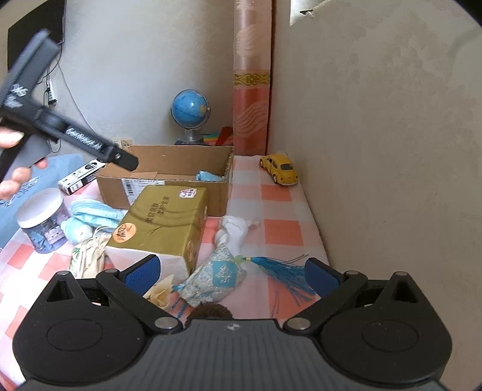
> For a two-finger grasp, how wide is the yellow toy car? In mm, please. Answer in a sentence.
The real width of the yellow toy car is roughly 52 mm.
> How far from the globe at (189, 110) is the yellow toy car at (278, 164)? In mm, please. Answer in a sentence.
Measured point to point, the yellow toy car at (278, 164) and the globe at (189, 110) are 795 mm apart.
